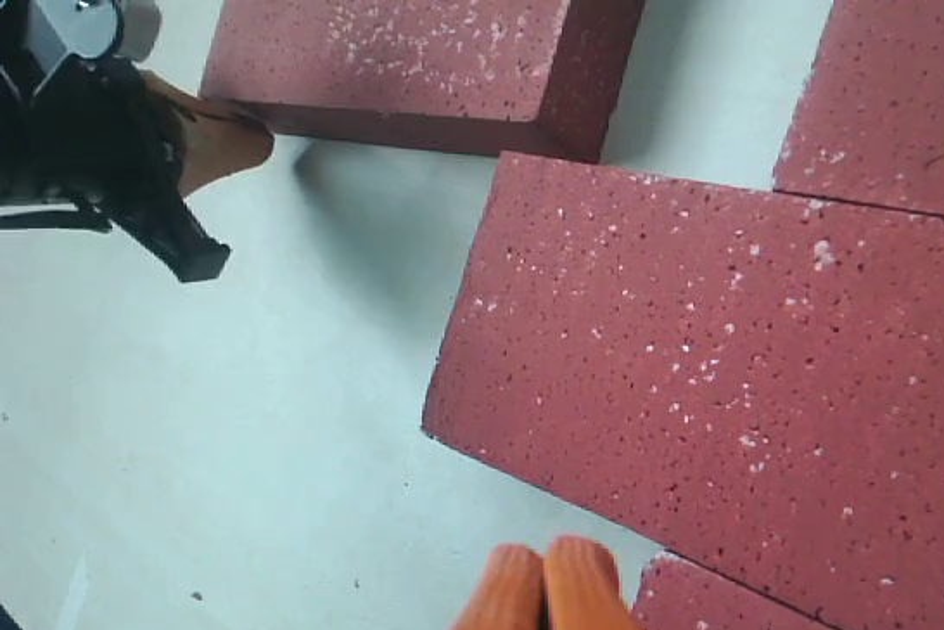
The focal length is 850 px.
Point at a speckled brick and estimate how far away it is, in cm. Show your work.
Pixel: (842, 402)
Endpoints: (757, 588), (826, 205)
Span in the image = √((826 - 757)² + (588 - 205)²) = 389 px
Actual span ≈ 11.6 cm
Distance from the camera = focal length × actual span / span in the image = 850 × 11.6 / 389 = 25.3 cm
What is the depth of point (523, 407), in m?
0.311
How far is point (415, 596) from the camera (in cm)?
39.0
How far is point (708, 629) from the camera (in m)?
0.260
